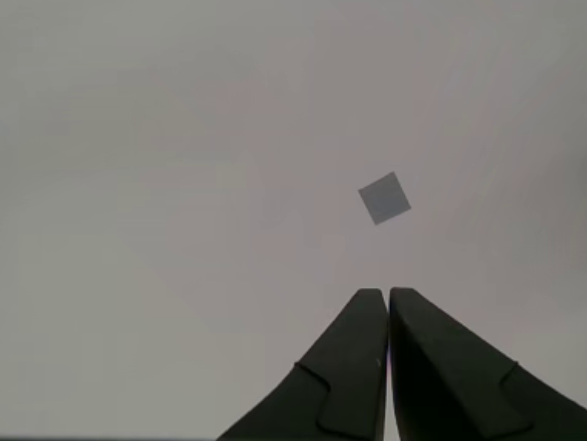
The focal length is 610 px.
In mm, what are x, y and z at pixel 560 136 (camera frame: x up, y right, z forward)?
(46, 147, 325)

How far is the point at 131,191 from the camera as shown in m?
0.370

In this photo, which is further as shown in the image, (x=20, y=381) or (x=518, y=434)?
(x=20, y=381)

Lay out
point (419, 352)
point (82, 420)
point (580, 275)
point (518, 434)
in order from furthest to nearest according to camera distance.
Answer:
point (82, 420) > point (580, 275) > point (419, 352) > point (518, 434)

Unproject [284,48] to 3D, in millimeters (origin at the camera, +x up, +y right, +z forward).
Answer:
(102, -5, 360)

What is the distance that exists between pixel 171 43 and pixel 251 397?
0.216 meters

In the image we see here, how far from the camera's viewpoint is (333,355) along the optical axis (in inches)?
2.99

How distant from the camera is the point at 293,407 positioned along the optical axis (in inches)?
2.47

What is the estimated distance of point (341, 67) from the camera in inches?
13.86

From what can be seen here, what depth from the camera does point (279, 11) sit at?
0.362 metres

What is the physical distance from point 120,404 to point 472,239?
22.4 centimetres

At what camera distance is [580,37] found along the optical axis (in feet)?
1.073

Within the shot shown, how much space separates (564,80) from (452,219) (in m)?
0.100

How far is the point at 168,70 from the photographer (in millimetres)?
373

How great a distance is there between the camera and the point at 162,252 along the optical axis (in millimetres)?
363

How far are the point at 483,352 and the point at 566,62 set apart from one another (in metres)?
0.301

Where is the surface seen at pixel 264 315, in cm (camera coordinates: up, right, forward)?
(-5.4, -1.6, 34.8)

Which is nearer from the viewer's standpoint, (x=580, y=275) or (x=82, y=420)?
(x=580, y=275)

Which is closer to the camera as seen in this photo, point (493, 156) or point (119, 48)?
point (493, 156)

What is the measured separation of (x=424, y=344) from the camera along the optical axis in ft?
0.259

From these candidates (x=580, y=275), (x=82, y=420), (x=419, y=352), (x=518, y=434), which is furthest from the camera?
(x=82, y=420)

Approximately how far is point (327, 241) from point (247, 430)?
11.30 inches
